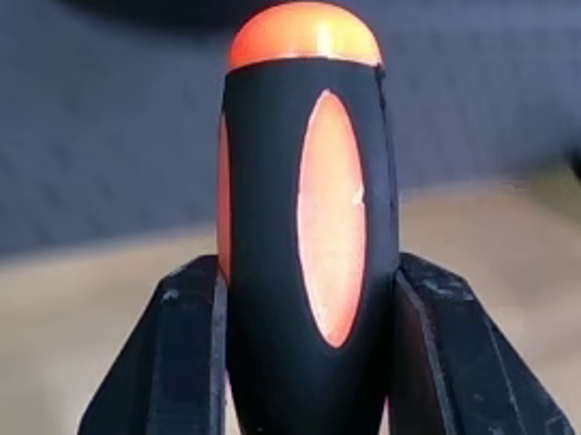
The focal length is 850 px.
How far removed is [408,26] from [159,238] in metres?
0.147

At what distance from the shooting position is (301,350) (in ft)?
0.366

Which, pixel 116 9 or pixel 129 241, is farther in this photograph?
pixel 129 241

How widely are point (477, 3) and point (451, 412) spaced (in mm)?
323

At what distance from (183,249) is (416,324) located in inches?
11.63

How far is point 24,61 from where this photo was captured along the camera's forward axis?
28.1cm

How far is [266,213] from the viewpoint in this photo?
116 mm

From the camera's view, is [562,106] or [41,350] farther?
[562,106]

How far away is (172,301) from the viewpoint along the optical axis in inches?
4.19

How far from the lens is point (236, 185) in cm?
12.0

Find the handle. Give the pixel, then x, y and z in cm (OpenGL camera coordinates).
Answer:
(305, 258), at (0.2, -0.5, -11.4)

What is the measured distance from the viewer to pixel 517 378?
0.095 m

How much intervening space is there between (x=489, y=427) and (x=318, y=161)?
0.150ft

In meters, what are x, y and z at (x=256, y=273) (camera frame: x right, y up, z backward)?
(-0.005, -0.008, -0.115)

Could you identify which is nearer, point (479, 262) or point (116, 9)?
point (116, 9)

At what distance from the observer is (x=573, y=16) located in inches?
17.04

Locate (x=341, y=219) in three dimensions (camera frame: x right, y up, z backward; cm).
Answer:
(0.7, 0.0, -11.6)

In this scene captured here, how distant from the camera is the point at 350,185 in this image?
4.65 inches
